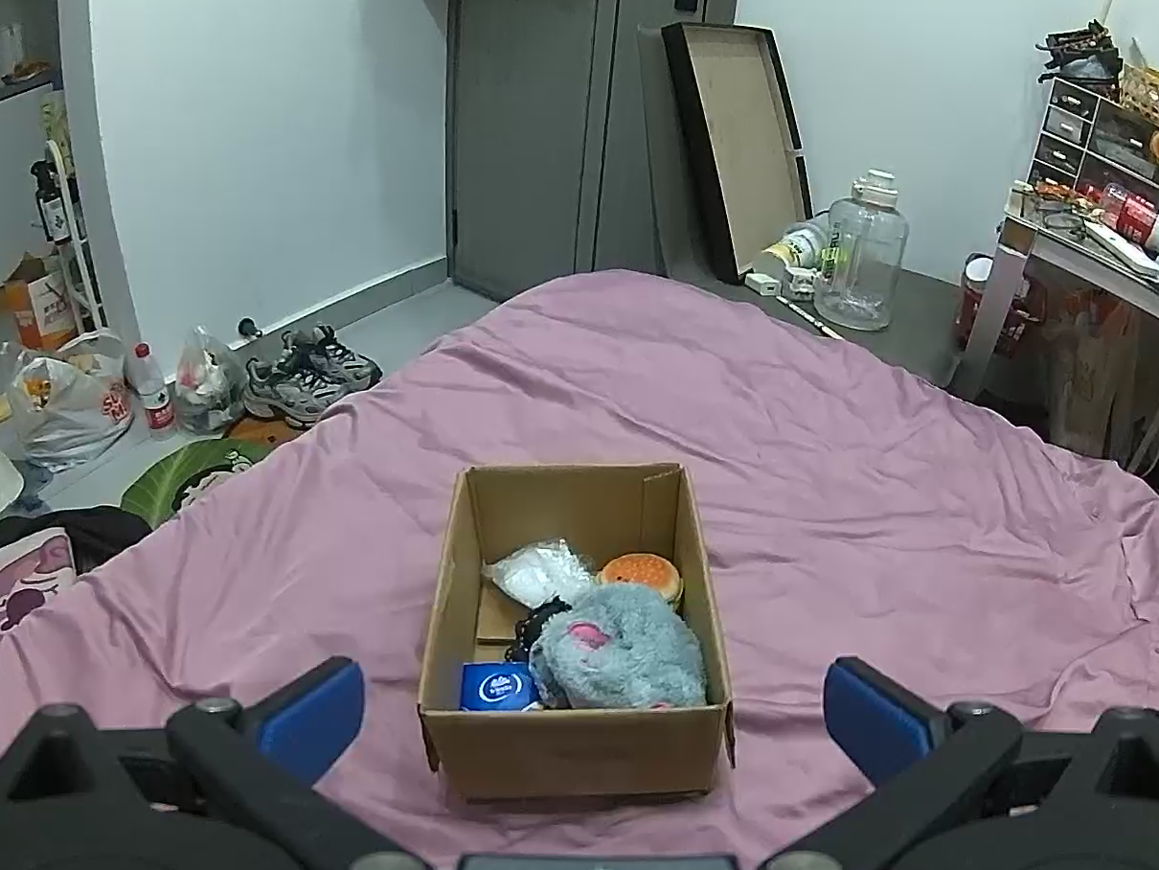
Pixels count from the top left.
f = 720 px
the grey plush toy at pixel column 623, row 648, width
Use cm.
Somewhere near 8.9cm.
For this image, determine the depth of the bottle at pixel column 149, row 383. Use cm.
127.0cm or so.
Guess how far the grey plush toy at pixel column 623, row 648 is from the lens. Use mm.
Its depth is about 364mm.
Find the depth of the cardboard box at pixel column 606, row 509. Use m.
Looks like 0.497m.
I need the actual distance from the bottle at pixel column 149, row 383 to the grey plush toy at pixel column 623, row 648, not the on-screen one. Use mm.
Estimated: 1348mm.
